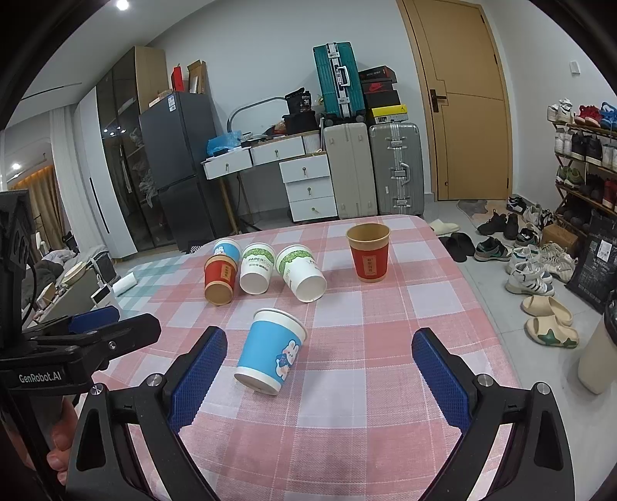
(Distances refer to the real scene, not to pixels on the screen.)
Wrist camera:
Any idea how far point <375, 179> is from point <323, 151>? A rough figure will do. I get 0.4 metres.
Point to a red cup, then give the depth in metres. <369, 252>, 0.4 metres
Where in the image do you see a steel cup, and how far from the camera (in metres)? There isn't a steel cup in this view.
